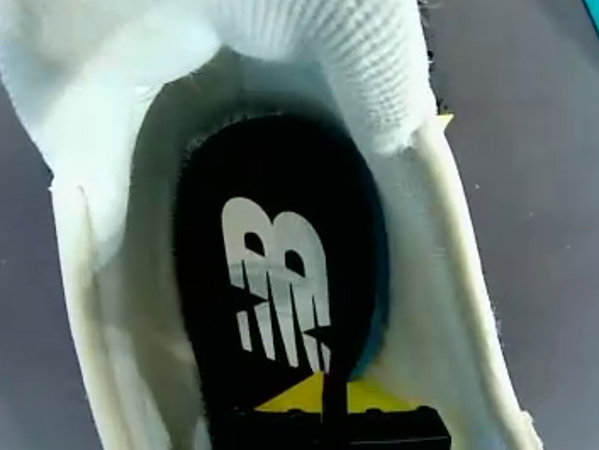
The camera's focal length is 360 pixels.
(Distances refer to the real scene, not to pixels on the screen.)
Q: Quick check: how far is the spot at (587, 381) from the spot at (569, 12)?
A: Roughly 239mm in a straight line.
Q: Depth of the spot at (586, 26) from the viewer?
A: 154mm.
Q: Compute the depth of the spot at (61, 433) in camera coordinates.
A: 125mm.
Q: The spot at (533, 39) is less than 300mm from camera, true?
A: Yes
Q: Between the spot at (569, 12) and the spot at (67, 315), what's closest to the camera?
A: Closer: the spot at (67, 315)
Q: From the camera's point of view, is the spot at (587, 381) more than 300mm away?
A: No
